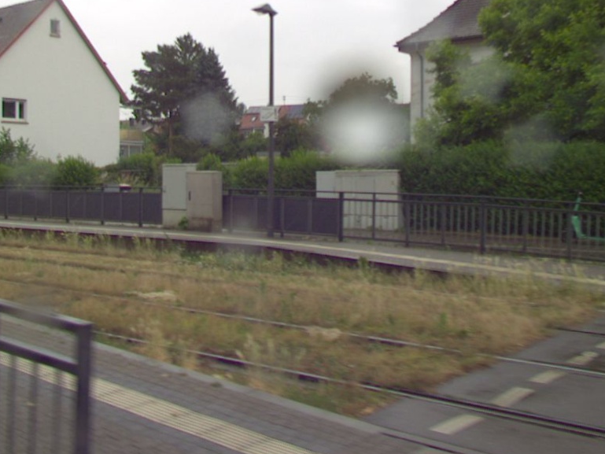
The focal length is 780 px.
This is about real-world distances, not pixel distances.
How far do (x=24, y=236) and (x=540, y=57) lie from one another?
554 inches

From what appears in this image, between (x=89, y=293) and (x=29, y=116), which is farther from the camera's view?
(x=29, y=116)

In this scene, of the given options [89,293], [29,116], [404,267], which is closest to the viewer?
[89,293]

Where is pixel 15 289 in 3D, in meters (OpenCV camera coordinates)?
(-3.83, 0.81, 10.25)

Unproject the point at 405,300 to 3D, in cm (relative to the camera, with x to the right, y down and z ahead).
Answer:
(125, 86, 992)

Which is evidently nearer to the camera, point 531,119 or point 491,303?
point 491,303

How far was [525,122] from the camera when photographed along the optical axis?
20.1 metres

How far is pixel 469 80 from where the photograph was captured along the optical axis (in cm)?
2118

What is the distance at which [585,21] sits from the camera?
1918 centimetres

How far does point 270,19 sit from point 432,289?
23.5 feet

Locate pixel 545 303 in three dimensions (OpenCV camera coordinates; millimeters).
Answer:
(2941, 886, 9967)

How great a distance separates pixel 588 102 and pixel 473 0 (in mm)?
15329

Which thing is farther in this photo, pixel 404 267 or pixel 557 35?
pixel 557 35

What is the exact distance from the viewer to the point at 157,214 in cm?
1821

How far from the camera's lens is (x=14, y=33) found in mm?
45404

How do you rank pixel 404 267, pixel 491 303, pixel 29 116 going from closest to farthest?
pixel 491 303
pixel 404 267
pixel 29 116

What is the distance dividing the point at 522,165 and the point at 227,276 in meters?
9.72

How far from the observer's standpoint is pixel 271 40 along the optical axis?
618 inches

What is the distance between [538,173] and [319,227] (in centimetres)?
635

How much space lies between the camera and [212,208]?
16570 mm

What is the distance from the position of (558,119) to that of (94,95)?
118 feet

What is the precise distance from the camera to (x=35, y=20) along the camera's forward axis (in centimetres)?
4545

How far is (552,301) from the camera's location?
9974mm
